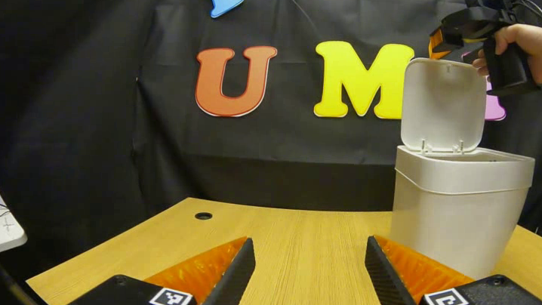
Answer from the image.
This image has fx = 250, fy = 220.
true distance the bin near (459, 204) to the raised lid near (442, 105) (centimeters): 24
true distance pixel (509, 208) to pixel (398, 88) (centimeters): 57
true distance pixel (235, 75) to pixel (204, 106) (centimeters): 16
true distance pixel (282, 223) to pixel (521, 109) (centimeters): 99
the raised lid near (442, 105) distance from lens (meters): 0.35
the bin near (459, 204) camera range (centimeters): 21
